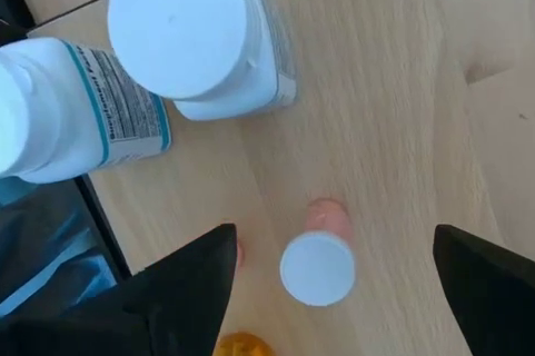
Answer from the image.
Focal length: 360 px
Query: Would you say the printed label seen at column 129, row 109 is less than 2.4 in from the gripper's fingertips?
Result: no
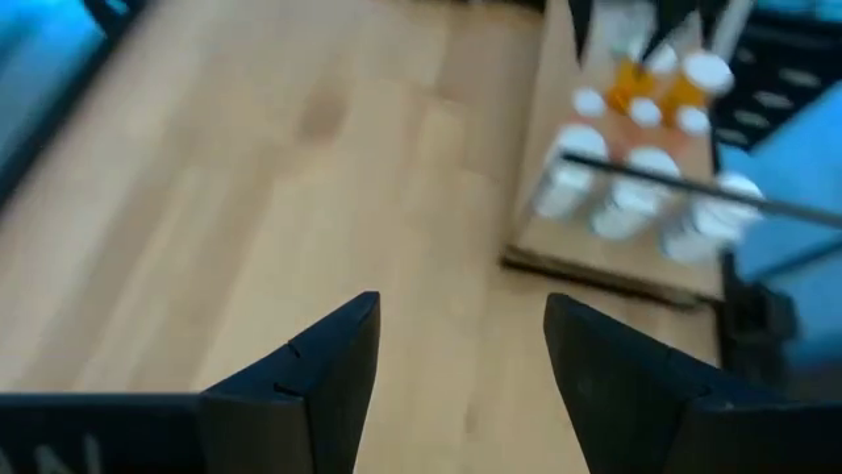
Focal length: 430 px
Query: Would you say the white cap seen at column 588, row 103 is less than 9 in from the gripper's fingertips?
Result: no
